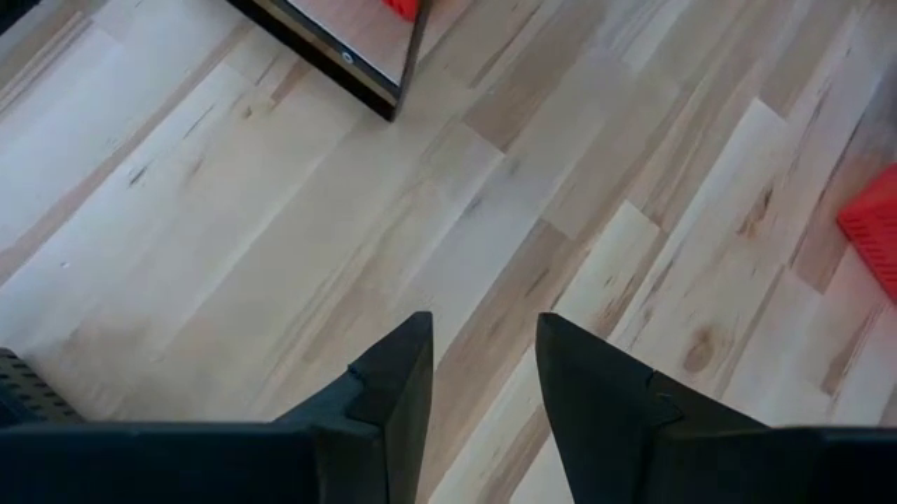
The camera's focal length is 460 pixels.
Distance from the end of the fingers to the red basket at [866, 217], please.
0.383 m.
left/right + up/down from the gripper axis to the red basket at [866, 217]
Right 0.302 m, down 0.033 m.
